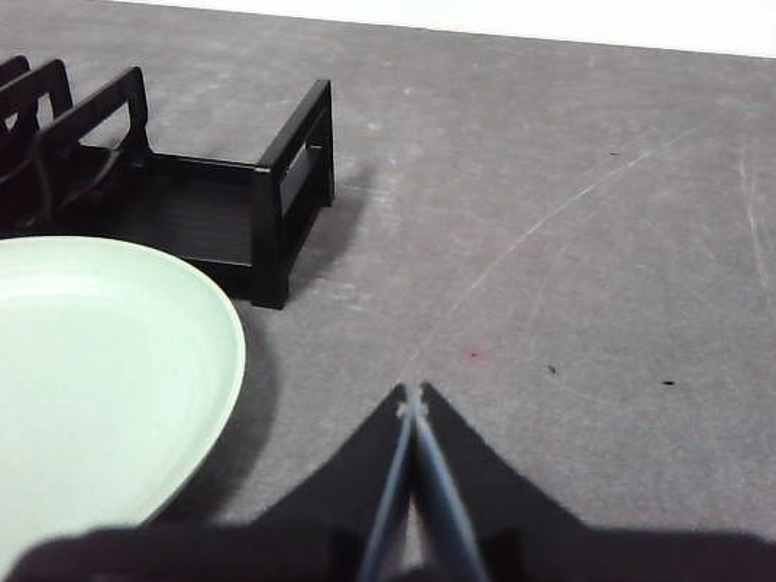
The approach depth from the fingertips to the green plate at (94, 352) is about 0.152 m.
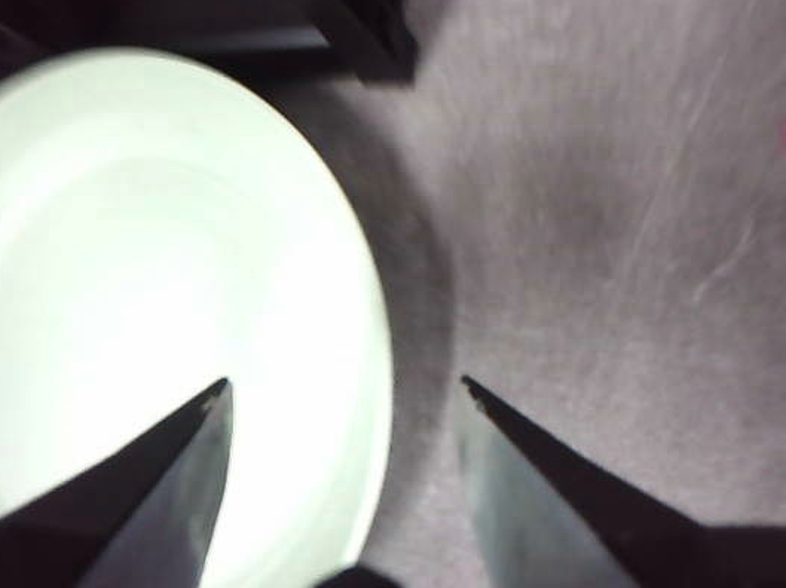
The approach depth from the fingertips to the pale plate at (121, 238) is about 0.114 m.
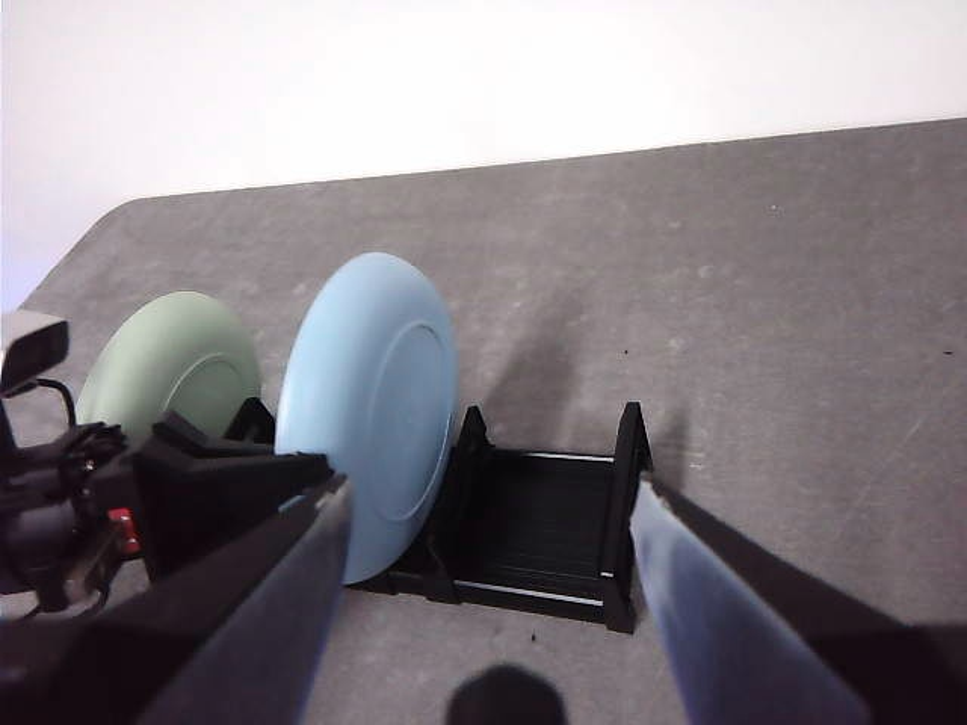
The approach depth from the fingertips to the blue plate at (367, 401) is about 0.193 m.
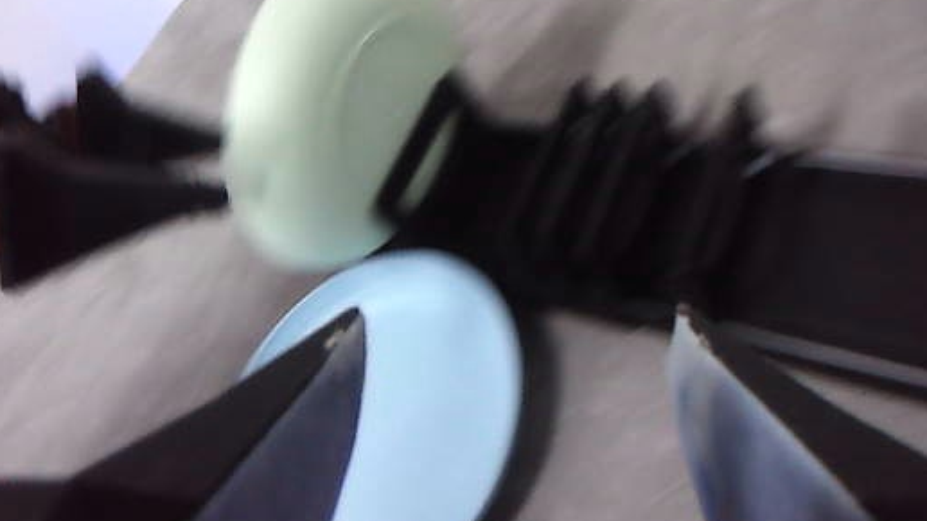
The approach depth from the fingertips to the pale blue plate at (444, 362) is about 0.288 m.
